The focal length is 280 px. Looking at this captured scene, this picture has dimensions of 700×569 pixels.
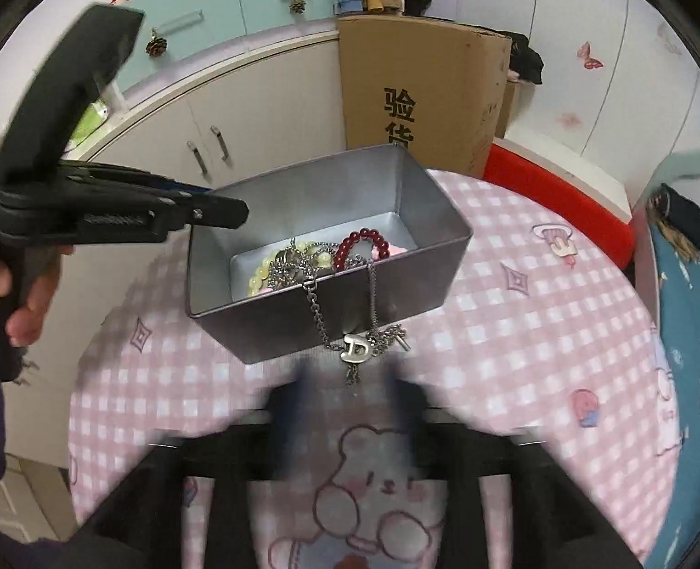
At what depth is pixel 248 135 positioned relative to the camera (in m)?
0.65

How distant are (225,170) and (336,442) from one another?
2.360ft

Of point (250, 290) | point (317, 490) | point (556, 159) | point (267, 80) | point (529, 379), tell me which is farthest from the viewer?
point (556, 159)

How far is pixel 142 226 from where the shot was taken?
8.6 centimetres

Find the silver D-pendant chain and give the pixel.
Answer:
(354, 347)

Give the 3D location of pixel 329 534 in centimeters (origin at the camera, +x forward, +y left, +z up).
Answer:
(11.1, 1.0, -13.7)

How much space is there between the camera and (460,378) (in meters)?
0.16

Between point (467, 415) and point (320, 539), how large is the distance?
0.11 meters

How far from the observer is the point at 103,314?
51.6cm

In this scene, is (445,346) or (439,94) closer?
(445,346)

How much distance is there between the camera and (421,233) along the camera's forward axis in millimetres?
196

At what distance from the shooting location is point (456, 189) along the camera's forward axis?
0.820 ft

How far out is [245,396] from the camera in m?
0.16

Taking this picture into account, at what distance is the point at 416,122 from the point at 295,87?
1.203 ft

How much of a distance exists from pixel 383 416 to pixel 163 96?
2.237ft

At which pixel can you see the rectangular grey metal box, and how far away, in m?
(330, 248), 0.210 m

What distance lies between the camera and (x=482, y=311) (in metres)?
0.18

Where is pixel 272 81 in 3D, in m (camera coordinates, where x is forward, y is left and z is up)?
(0.591, 0.201, 0.543)

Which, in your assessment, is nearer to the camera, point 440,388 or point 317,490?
point 317,490
